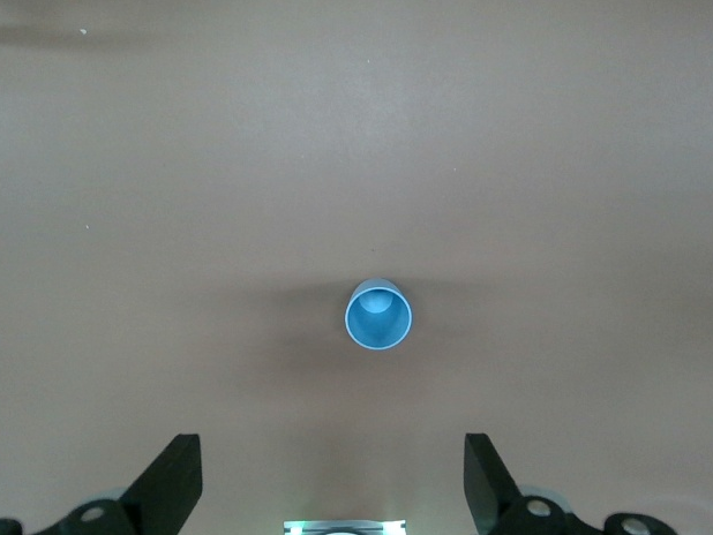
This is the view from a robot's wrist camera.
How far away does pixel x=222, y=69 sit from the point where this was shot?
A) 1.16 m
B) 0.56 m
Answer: B) 0.56 m
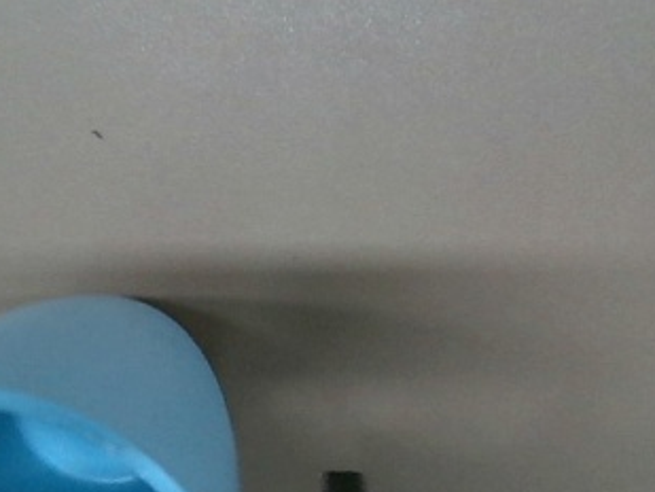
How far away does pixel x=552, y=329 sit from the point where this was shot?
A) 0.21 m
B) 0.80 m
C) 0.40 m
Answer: A) 0.21 m
